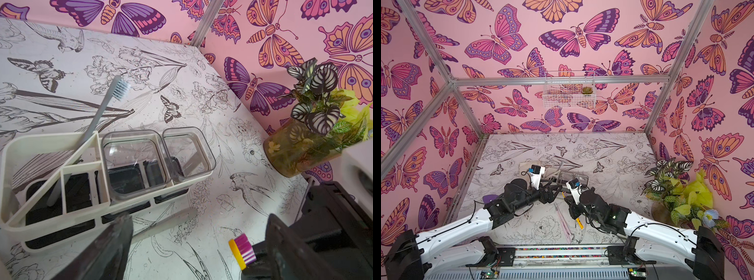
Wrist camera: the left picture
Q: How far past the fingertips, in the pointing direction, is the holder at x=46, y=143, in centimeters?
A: 8.2 centimeters
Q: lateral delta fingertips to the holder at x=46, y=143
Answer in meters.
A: Left 0.155 meters
